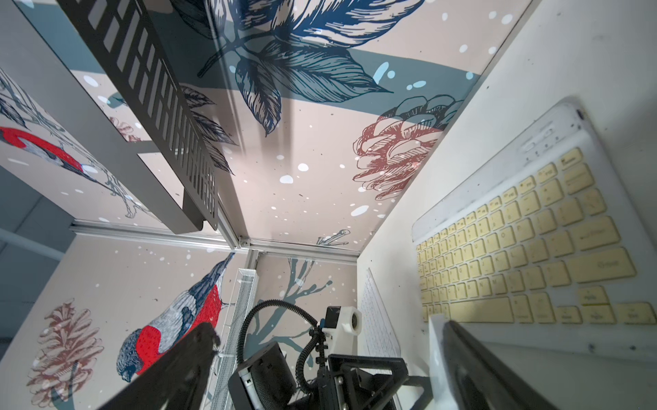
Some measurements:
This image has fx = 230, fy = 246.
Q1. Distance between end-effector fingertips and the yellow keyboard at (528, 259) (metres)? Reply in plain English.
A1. Straight-line range from the fingertips to the yellow keyboard at (528, 259): 0.174 metres.

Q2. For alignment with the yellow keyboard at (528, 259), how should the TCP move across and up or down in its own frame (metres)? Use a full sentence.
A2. The in-plane displacement from the gripper axis to the yellow keyboard at (528, 259) amounts to 0.153 metres right and 0.028 metres down.

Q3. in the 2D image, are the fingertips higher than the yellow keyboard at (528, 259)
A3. No.

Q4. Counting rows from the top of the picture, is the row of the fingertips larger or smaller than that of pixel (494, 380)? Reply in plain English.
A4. The row number is smaller for the fingertips.

